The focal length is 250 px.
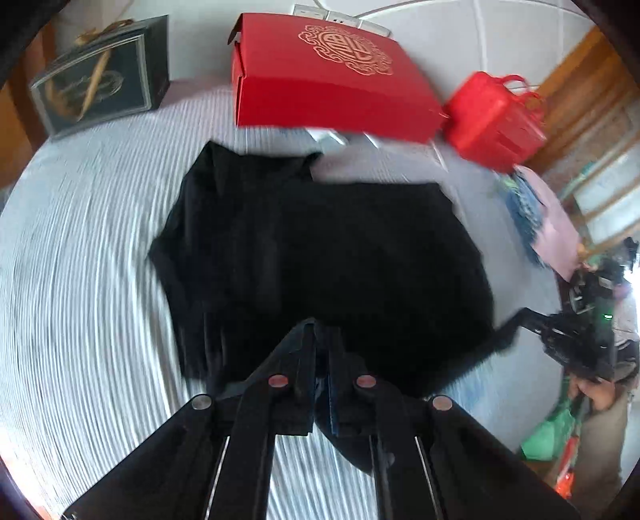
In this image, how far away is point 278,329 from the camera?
250 millimetres

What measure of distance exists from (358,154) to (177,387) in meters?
0.433

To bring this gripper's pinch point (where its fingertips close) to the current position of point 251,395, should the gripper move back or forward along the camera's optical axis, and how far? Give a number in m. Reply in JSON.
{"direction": "back", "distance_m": 0.067}

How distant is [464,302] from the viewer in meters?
0.337

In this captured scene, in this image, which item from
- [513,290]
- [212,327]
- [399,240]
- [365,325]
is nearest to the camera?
[212,327]

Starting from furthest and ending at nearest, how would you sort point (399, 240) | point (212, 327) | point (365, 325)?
point (399, 240), point (365, 325), point (212, 327)

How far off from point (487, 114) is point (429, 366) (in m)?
0.532

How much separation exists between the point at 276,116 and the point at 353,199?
17.3cm

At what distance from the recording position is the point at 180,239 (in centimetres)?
25.8

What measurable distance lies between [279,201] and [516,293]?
20.41 inches

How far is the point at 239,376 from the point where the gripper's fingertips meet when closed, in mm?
138

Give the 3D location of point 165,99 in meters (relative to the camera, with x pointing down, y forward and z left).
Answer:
(-0.333, 0.326, 0.306)

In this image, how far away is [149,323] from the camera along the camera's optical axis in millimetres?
220

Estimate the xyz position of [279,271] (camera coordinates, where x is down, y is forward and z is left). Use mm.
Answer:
(4, 277, 46)

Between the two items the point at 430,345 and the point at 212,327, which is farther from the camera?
the point at 430,345

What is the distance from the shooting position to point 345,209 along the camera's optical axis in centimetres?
33.3

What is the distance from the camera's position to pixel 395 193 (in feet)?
1.228

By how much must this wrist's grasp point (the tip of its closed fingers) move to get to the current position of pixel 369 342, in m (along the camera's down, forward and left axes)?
(0.053, 0.147, -0.059)

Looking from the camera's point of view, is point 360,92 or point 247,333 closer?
point 247,333

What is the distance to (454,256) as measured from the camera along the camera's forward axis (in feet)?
1.183

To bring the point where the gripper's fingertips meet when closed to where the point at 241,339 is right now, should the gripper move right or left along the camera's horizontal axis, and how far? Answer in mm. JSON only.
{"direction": "left", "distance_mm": 80}

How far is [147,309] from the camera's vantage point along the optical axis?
22.4 cm

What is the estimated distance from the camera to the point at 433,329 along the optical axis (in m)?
0.305

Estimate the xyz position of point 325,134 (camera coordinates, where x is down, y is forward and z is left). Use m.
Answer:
(-0.234, 0.388, -0.010)

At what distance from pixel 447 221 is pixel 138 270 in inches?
18.75

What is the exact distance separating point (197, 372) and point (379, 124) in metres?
0.451

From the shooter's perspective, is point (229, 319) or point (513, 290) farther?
point (513, 290)
